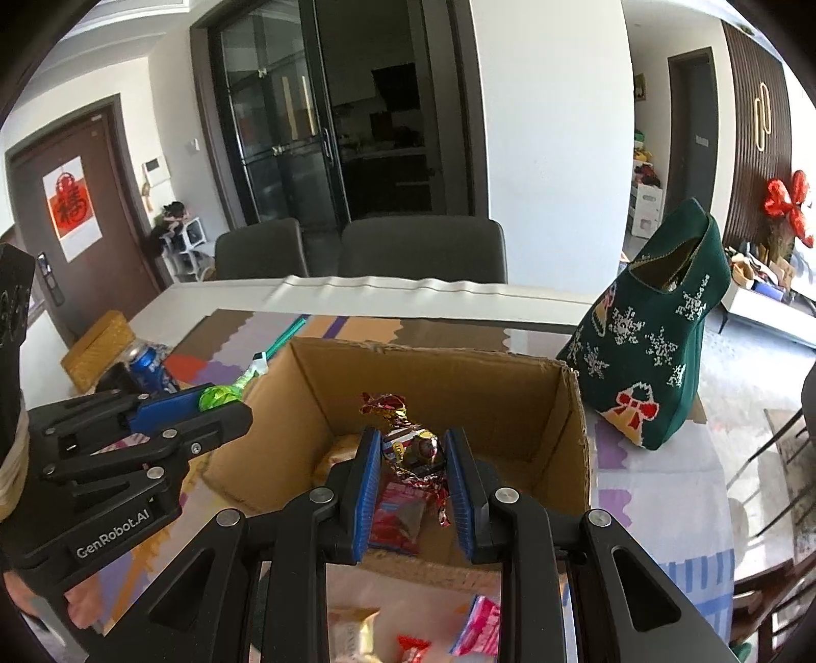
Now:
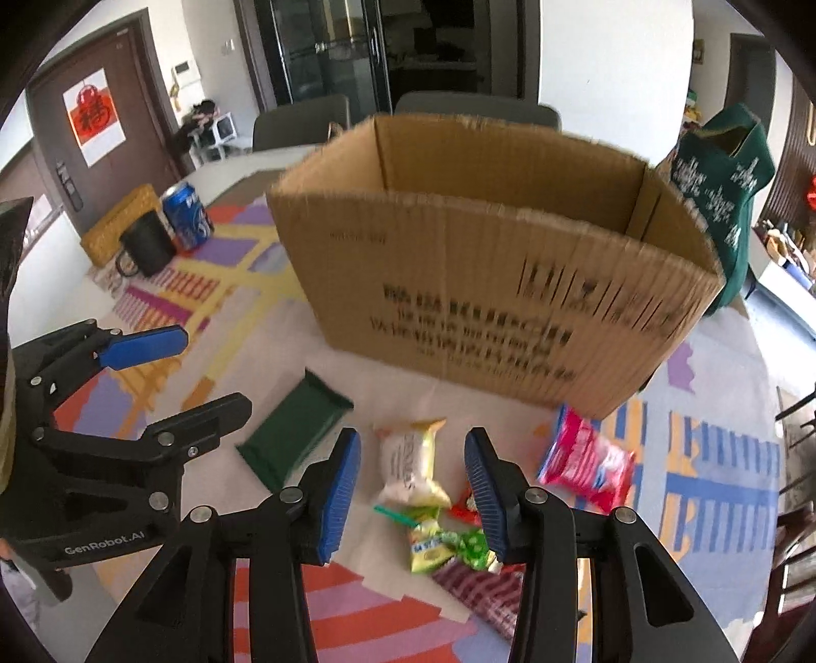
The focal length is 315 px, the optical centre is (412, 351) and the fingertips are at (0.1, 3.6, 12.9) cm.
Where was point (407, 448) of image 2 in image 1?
[349, 634]
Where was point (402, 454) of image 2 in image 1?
[346, 638]
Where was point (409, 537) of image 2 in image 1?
out of view
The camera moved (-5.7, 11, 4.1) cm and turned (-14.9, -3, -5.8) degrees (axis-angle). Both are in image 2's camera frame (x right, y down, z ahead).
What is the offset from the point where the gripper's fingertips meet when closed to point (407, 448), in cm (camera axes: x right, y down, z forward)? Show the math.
Same point in image 1: (349, 634)
Lens distortion: too large to triangulate
Depth ≈ 18.3 cm
Right of the camera ≈ -0.3 cm
Down from the camera ≈ 5.8 cm
From the fingertips = (right, down, depth) - fingertips = (-0.3, 5.8, 18.3) - (0.1, 3.6, 12.9) = (-0.4, 2.2, 5.4) cm
Between the fingers? no
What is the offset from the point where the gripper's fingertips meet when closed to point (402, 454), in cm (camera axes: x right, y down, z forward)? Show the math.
Same point in image 1: (346, 638)
Lens distortion: too large to triangulate
Depth ≈ 18.1 cm
Right of the camera ≈ -0.6 cm
Down from the camera ≈ 6.1 cm
From the fingertips = (right, down, depth) - fingertips = (-0.6, 6.1, 18.1) - (0.1, 3.6, 12.9) = (-0.7, 2.5, 5.2) cm
Between the fingers? no
